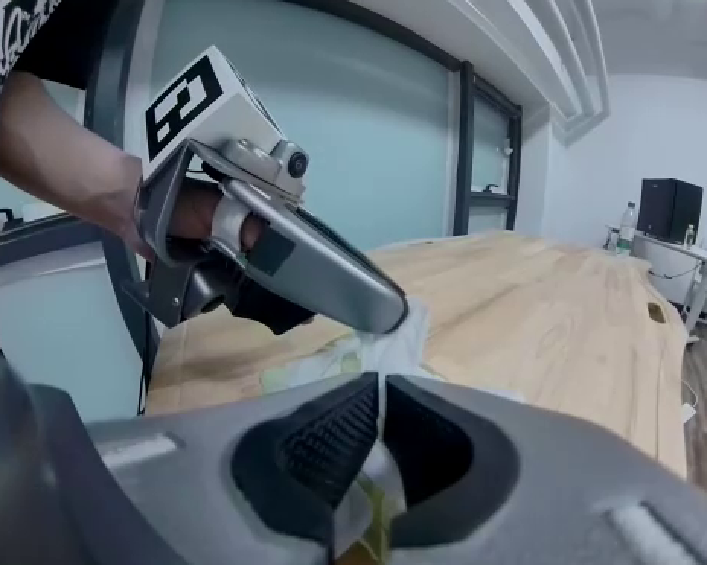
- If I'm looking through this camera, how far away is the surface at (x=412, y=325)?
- approximately 118 mm
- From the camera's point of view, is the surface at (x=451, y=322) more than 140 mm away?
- yes
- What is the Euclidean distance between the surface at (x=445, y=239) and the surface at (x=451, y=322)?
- approximately 619 mm
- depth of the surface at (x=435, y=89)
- approximately 1043 mm
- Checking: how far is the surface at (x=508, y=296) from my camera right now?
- approximately 366 mm
